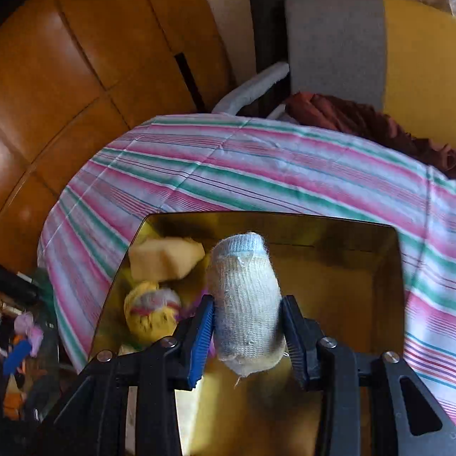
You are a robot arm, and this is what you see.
Let's figure out how wide the white knit roll located at [243, 287] is. (Unit: centimeters) Round it. Return JSON.
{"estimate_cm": 3}
